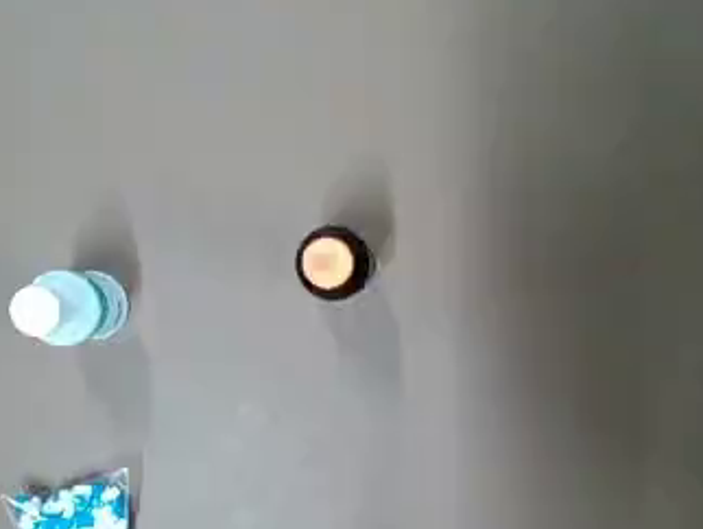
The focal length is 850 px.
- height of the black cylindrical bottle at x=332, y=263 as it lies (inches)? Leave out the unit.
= 3.7
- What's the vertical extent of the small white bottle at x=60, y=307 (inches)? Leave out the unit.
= 3.8
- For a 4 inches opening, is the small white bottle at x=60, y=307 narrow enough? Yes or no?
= Yes.
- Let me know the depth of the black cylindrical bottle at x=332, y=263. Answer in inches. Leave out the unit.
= 18.9
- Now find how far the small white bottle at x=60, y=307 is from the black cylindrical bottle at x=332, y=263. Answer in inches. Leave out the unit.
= 6.3
